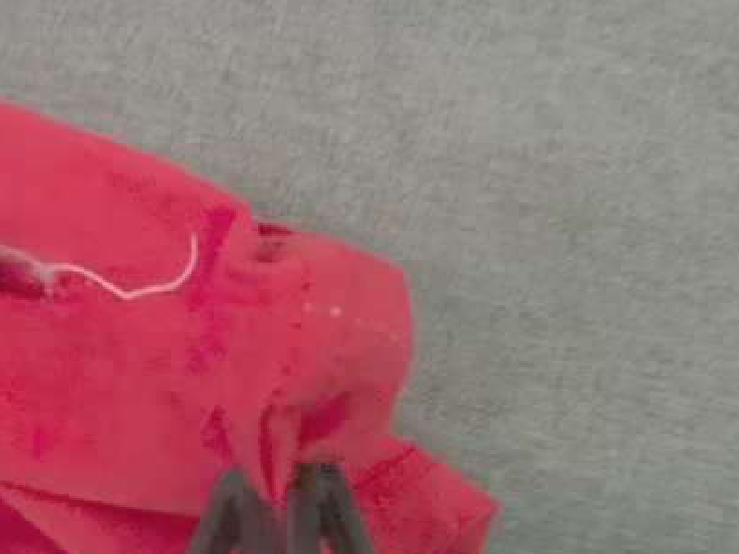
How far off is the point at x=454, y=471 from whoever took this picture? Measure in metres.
0.180
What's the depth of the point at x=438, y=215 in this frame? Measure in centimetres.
20.1
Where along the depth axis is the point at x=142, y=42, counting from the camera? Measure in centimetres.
21.6
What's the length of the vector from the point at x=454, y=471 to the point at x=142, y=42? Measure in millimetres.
124
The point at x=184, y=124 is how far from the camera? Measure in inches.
8.2
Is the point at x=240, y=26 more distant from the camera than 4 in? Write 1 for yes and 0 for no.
1
